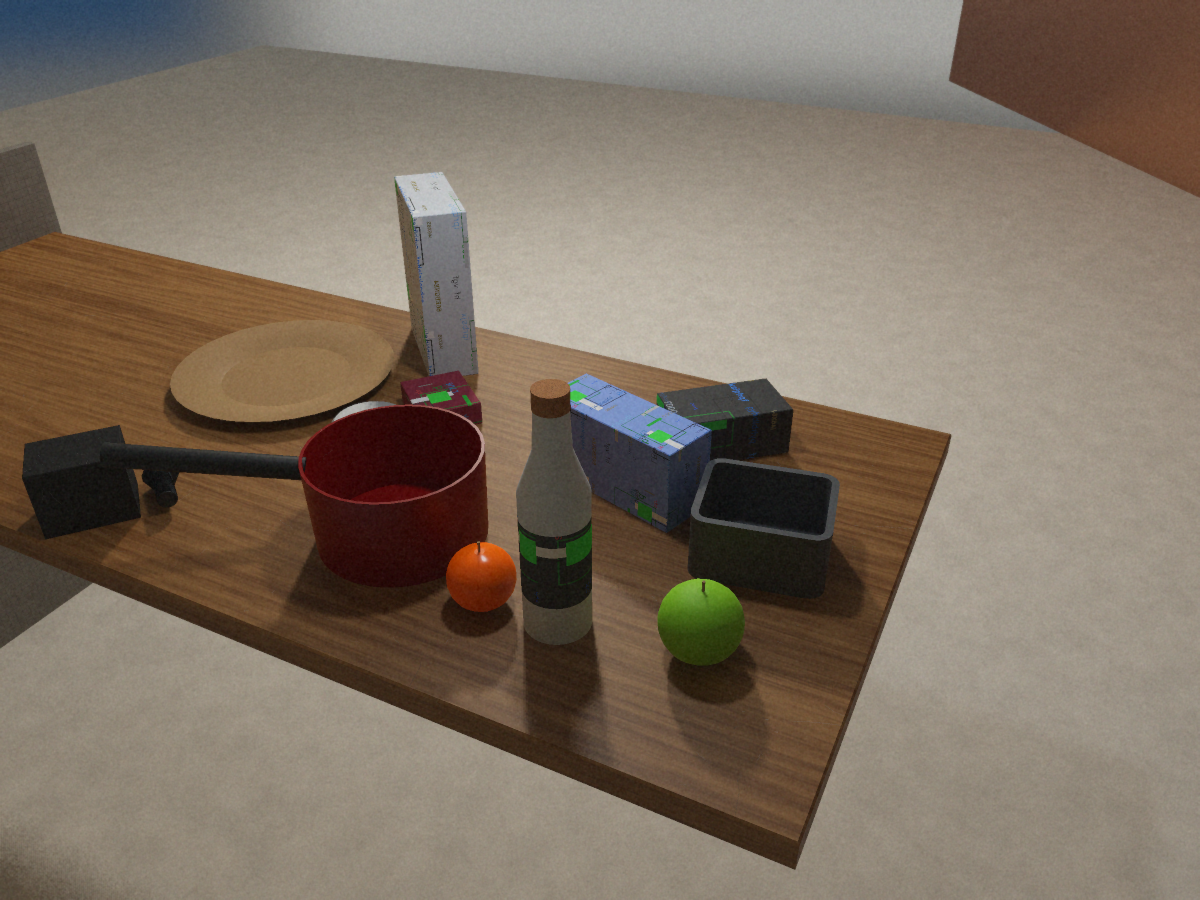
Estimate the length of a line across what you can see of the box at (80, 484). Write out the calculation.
Actual span: about 9.3 cm
Endpoints: (69, 435), (90, 528)
Span in the image = sqrt((90 - 69)^2 + (528 - 435)^2) = 95 px
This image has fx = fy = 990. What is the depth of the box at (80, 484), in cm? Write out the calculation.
Distance = focal length * actual span / span in the image = 990 * 9.3 / 95 = 96.9 cm
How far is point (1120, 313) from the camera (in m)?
2.94
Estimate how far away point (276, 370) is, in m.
1.24
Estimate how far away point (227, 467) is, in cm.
88.9
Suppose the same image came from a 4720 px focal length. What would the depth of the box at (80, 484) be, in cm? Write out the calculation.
Distance = focal length * actual span / span in the image = 4720 * 9.3 / 95 = 462.1 cm
